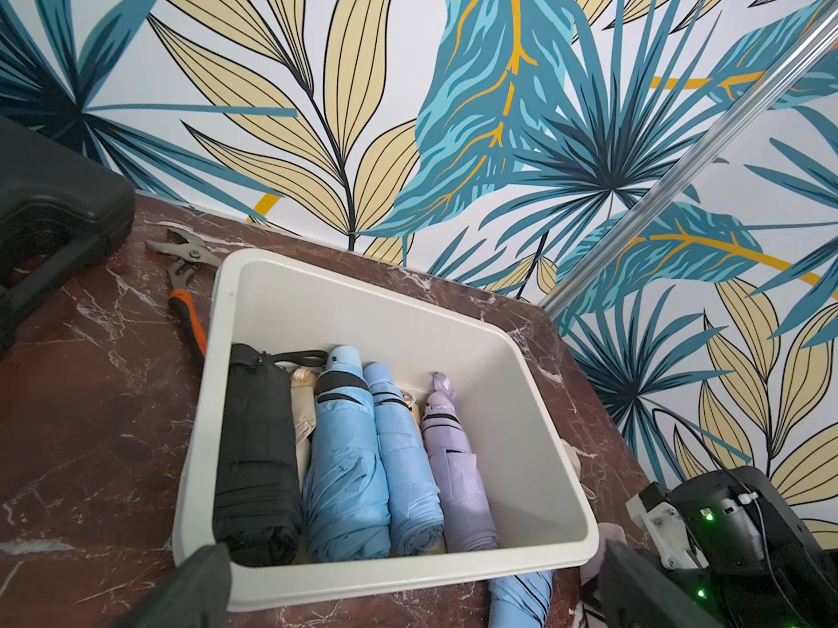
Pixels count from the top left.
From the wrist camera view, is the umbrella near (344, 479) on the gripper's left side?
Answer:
Yes
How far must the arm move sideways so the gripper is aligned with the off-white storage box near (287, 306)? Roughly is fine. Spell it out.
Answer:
Left ten centimetres
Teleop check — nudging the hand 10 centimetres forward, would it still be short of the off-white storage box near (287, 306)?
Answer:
Yes
